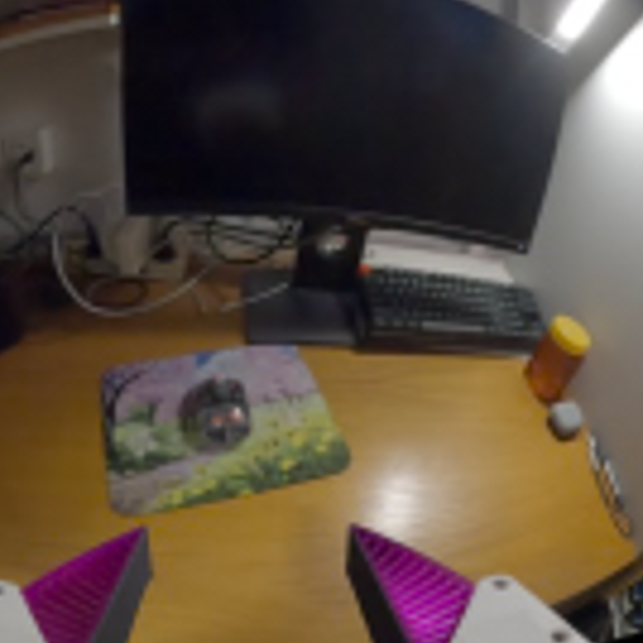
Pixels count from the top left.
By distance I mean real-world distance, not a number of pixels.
I want to know how far pixel column 122, row 266 is from pixel column 525, row 88.
64.0 cm
Which of pixel column 314, row 285 and pixel column 525, row 88 is the camera farther from?
pixel column 314, row 285
Which one's further back, pixel column 304, row 544 or pixel column 439, row 458?
pixel column 439, row 458
Which one is deeper in the image, pixel column 184, row 491 or pixel column 122, row 266?
pixel column 122, row 266
For this image, determine the depth of pixel column 107, row 482.
36.6 cm
